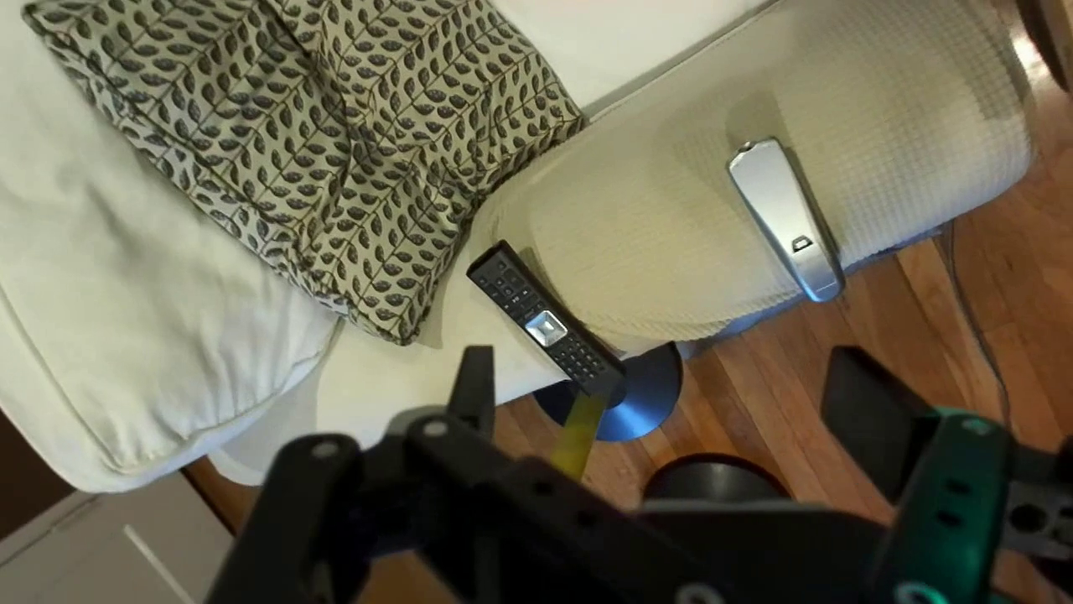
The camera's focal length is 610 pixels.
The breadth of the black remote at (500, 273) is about 5 centimeters.
